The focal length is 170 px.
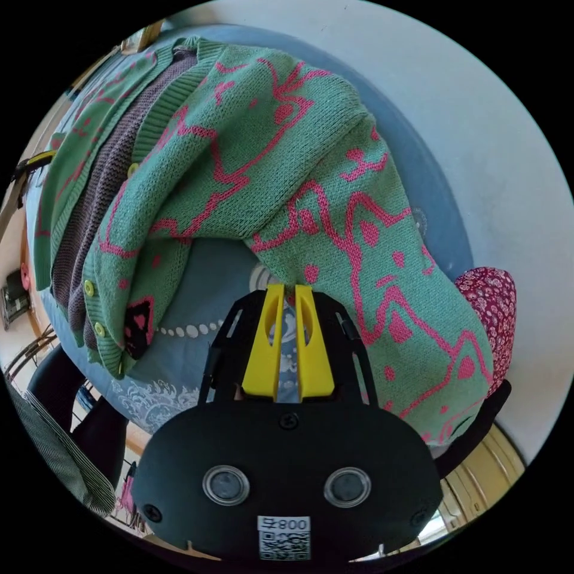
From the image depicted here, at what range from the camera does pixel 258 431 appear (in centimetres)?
4.1

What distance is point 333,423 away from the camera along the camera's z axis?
45 millimetres

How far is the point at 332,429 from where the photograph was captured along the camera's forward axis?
0.141 feet
